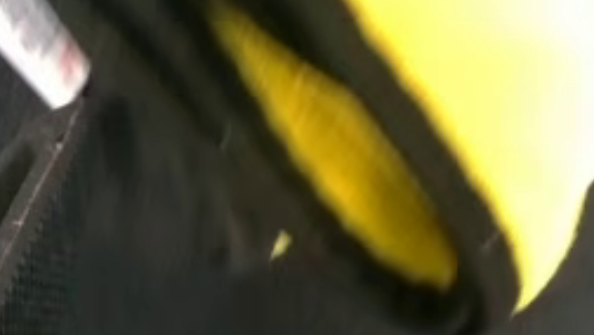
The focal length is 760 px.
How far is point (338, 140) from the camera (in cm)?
11.4
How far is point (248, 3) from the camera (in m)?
0.10
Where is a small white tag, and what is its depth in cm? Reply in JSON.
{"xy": [5, 5], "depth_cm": 12.7}
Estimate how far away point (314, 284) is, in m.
0.16
